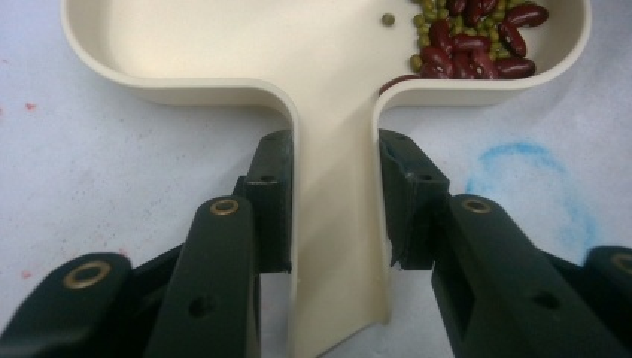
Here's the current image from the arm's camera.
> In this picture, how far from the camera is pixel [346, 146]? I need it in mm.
Approximately 108mm.
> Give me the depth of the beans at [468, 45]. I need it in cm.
Approximately 11.3cm.
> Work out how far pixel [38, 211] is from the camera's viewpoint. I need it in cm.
Approximately 11.0cm.
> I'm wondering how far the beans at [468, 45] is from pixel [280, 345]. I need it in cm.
Approximately 11.7cm.
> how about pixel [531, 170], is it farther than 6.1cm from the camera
Yes.
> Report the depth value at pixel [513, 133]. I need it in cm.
Approximately 11.7cm.
